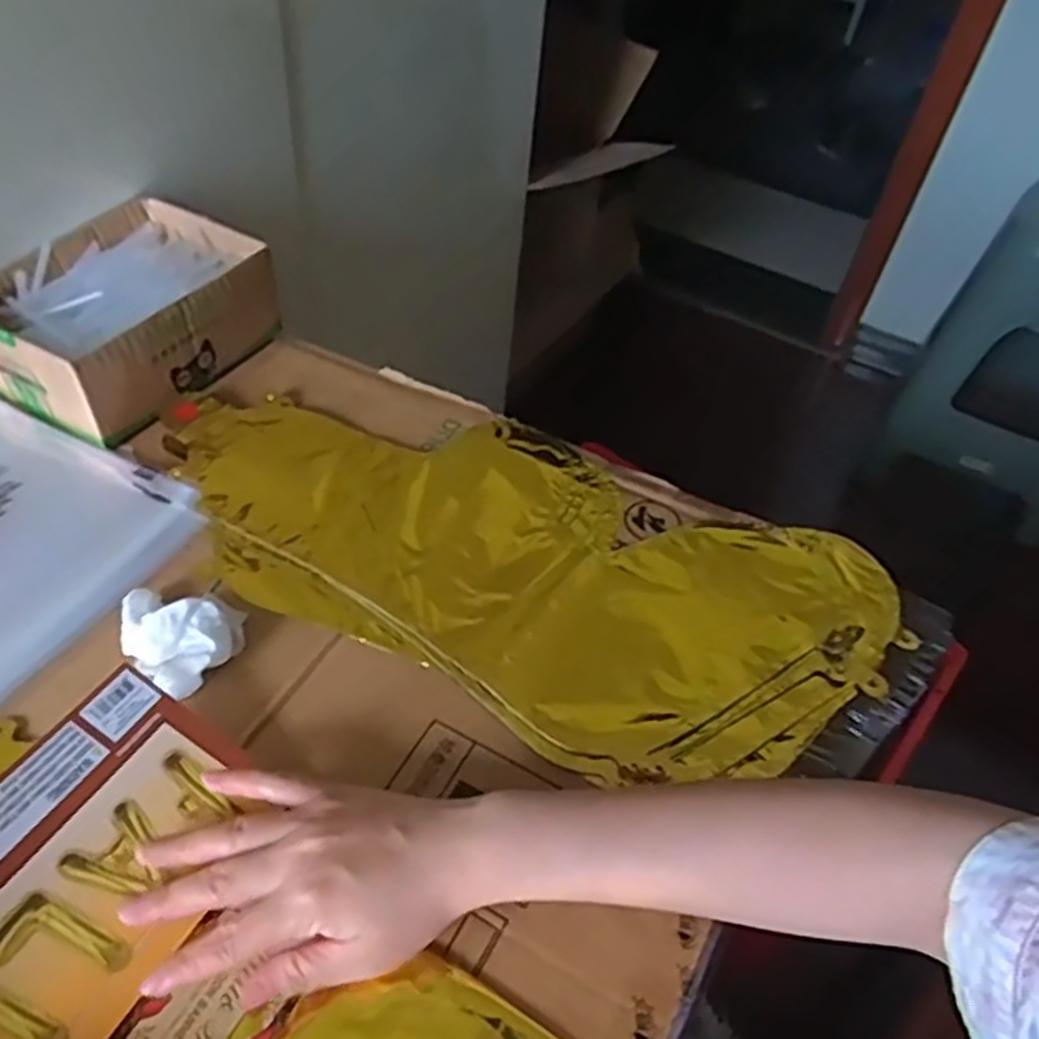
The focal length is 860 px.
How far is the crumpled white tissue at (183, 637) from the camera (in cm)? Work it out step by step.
Endpoints: (120, 643), (244, 643)
Actual span ≈ 6.7 cm
Span in pixels = 244 - 120 = 124 px
Distance from the camera = focal length × actual span / span in pixels = 860 × 6.7 / 124 = 46.5 cm
